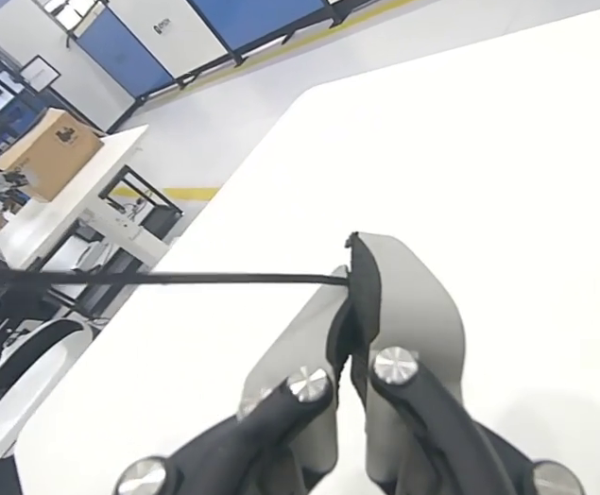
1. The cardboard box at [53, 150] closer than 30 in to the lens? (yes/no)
No
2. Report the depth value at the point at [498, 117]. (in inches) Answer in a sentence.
The range from the camera to the point at [498, 117] is 12.8 in.
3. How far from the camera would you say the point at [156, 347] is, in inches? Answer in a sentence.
In camera coordinates, the point at [156, 347] has a depth of 17.2 in.
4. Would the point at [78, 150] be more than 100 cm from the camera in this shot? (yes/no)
Yes
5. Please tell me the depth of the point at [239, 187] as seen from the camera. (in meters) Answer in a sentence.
The distance between the lens and the point at [239, 187] is 0.566 m.
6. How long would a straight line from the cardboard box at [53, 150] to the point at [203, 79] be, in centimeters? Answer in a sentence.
Measured point to point, the cardboard box at [53, 150] and the point at [203, 79] are 274.9 cm apart.
